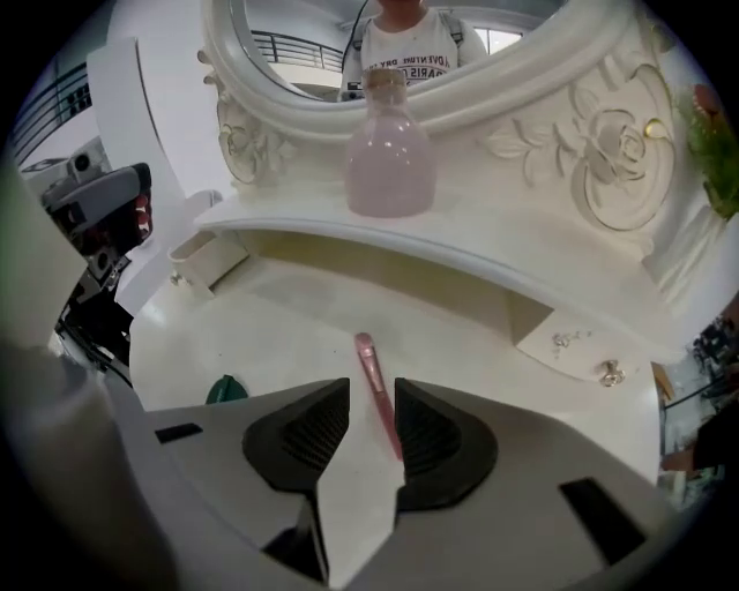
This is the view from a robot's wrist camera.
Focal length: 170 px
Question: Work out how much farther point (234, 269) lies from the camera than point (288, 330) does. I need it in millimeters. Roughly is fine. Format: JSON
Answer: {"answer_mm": 88}

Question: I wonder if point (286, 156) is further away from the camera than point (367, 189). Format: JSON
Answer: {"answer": true}

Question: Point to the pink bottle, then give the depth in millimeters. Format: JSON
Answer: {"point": [392, 163], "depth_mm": 104}

